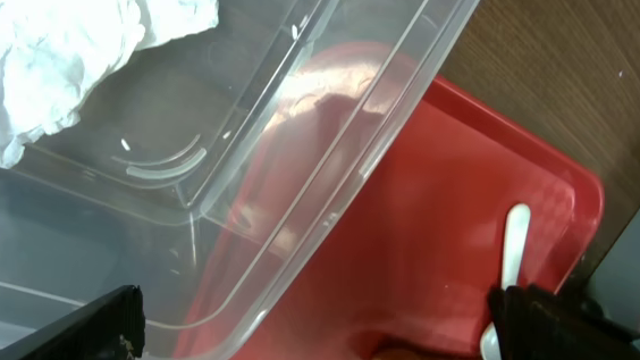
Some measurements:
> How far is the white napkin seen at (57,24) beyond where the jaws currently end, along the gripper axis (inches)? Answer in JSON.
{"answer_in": 2.7}
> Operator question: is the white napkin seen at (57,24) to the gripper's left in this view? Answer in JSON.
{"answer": true}
